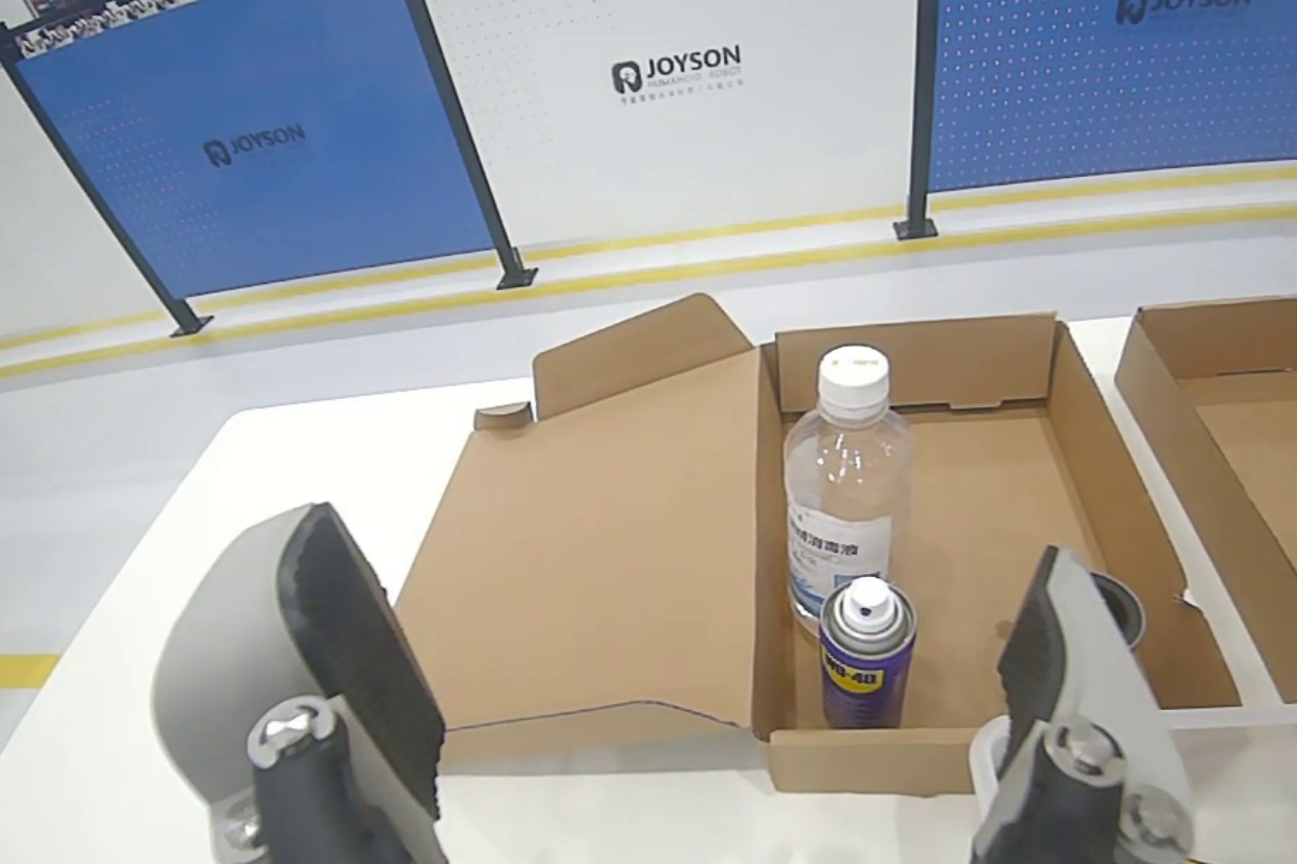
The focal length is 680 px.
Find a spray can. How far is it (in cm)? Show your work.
Location: (869, 621)
Edges: (821, 652), (911, 652)
Size in pixels = 911 − 821 = 90 px
True size ≈ 4.0 cm
Depth = focal length × true size ÷ size in pixels = 680 × 4.0 ÷ 90 = 30.2 cm
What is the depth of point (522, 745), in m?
0.332
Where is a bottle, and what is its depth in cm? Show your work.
Location: (850, 450)
Edges: (785, 487), (907, 487)
Size in pixels = 907 − 785 = 122 px
True size ≈ 5.7 cm
Depth = focal length × true size ÷ size in pixels = 680 × 5.7 ÷ 122 = 31.8 cm
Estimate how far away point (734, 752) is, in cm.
37.3
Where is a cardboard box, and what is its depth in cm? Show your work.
Location: (598, 590)
Edges: (432, 524), (1179, 567)
Size in pixels = √((1179 − 432)² + (567 − 524)²) = 748 px
True size ≈ 48.5 cm
Depth = focal length × true size ÷ size in pixels = 680 × 48.5 ÷ 748 = 44.1 cm
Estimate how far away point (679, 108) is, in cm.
215.3
